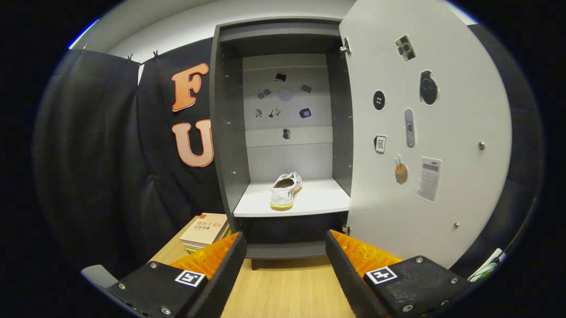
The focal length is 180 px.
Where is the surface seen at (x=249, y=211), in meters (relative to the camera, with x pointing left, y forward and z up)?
(0.088, 0.438, -0.159)

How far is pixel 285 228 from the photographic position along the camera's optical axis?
0.599 m

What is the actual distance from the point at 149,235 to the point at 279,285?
89.9 cm

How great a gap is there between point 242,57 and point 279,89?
228 millimetres

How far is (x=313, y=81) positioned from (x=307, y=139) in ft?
0.881

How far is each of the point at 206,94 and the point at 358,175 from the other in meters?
0.814

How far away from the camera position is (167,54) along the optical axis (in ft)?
2.463

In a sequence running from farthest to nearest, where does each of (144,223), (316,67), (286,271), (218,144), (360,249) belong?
1. (144,223)
2. (316,67)
3. (286,271)
4. (218,144)
5. (360,249)

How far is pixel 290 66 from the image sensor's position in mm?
611

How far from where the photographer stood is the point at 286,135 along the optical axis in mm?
668

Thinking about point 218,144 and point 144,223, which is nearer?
point 218,144

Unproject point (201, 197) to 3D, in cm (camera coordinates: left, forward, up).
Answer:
(45.7, 89.5, -24.9)

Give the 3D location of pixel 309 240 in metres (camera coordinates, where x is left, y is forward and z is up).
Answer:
(-0.088, 0.520, -0.308)

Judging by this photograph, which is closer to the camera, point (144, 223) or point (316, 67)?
point (316, 67)

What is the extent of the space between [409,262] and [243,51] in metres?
0.707

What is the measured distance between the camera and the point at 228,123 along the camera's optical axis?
45.8 centimetres

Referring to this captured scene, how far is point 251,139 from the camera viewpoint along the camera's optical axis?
671mm

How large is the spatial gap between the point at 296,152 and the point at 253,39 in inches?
19.14

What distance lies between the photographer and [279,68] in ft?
2.015

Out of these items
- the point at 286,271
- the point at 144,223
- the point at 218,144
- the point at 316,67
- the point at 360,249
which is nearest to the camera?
the point at 360,249

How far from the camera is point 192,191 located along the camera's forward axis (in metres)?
0.891

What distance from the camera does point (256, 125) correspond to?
2.169ft

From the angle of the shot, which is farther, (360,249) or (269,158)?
(269,158)
